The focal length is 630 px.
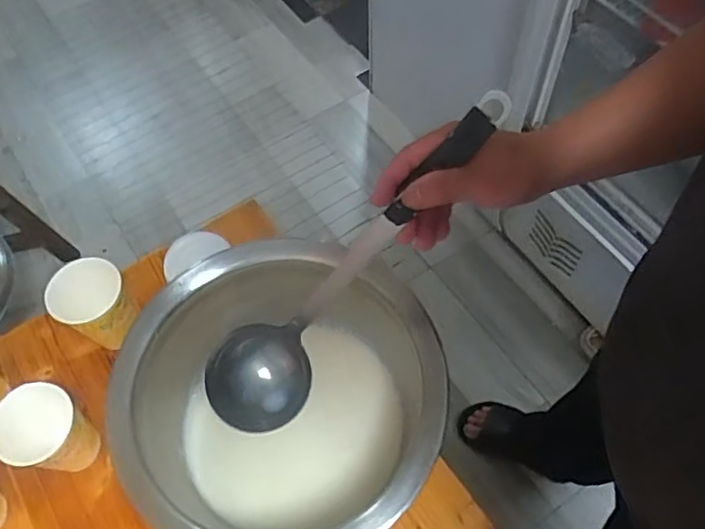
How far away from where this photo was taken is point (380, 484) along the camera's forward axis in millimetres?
617

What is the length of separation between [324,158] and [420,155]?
4.268ft

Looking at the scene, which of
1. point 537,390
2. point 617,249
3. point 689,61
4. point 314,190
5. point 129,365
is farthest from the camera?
point 314,190

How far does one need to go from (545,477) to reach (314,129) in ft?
3.616

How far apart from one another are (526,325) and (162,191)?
101.7 cm

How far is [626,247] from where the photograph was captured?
1175 mm

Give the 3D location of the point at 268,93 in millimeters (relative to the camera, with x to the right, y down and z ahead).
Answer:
(-251, -514, 1873)

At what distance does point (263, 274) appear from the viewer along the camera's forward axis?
24.98 inches

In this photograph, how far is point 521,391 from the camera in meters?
1.378

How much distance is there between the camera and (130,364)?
557 millimetres

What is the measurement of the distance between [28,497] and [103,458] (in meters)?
0.081

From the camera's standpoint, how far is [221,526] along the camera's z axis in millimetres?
606

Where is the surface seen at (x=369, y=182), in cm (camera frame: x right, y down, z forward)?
(4.5, -22.1, 168.7)

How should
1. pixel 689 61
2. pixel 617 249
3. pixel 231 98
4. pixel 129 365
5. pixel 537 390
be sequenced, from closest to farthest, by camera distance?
pixel 689 61 < pixel 129 365 < pixel 617 249 < pixel 537 390 < pixel 231 98

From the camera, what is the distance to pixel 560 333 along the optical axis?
1486mm

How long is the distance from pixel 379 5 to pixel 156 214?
846mm

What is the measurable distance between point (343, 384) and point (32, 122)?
1587mm

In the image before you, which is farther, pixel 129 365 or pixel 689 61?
pixel 129 365

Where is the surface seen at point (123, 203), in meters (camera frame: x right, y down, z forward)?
(-0.619, -0.166, 1.688)

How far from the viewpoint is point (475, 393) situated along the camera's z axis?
1375 millimetres

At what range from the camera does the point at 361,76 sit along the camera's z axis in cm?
189.4

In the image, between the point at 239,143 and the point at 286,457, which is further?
the point at 239,143

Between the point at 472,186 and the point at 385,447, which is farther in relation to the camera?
the point at 385,447
